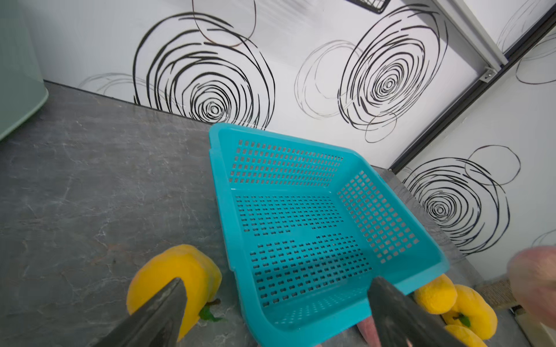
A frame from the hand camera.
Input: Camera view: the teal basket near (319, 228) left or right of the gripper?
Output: Right!
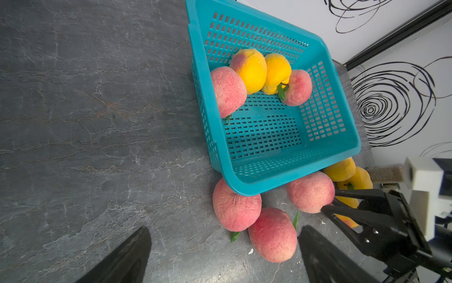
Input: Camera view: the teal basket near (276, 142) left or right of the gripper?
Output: Right!
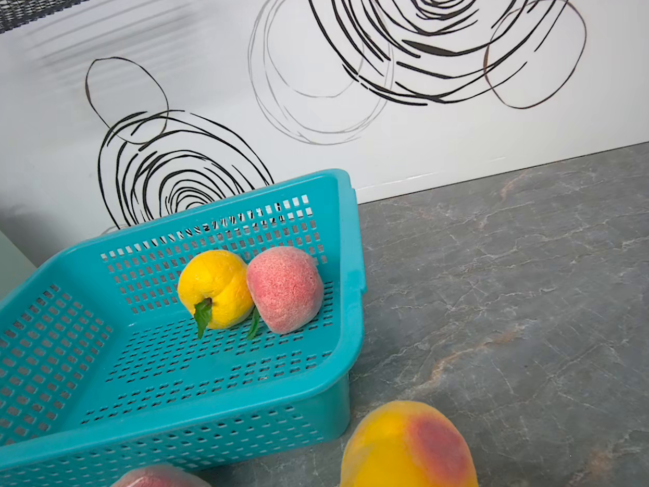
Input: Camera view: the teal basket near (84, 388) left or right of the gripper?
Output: Left!
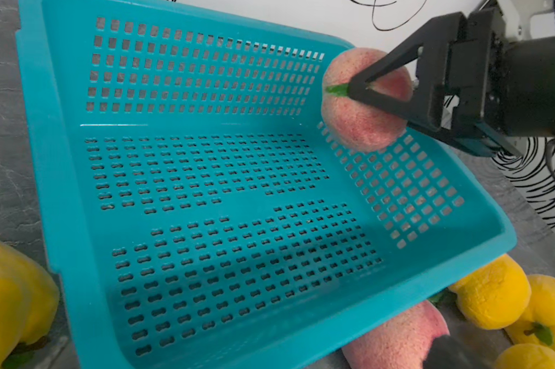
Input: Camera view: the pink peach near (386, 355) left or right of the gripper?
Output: Right!
